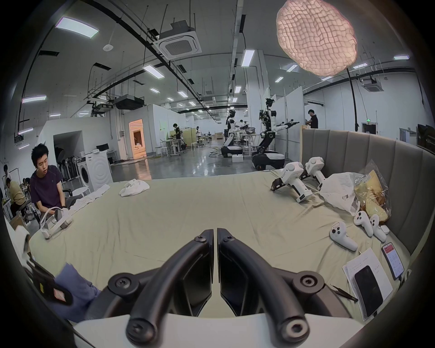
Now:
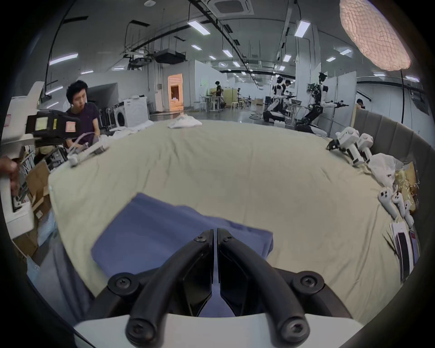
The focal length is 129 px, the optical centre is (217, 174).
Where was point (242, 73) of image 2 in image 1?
[199, 110]
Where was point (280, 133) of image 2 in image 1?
[222, 185]
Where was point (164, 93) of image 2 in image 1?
[126, 140]
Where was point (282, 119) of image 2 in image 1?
[239, 152]
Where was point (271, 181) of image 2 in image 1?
hidden
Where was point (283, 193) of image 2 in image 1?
hidden
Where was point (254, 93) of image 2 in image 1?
[213, 128]
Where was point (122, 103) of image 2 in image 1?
[84, 159]
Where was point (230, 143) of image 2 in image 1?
[165, 216]
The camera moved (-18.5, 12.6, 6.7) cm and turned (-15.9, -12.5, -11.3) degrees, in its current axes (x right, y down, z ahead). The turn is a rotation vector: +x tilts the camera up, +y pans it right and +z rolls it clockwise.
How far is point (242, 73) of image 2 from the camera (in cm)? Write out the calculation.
Same point in image 1: (199, 110)
Lens distortion: too large to triangulate
Estimated depth ≈ 548.9 cm
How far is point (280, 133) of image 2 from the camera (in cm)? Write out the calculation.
Same point in image 1: (222, 185)
Lens distortion: too large to triangulate
Estimated depth ≈ 74.0 cm
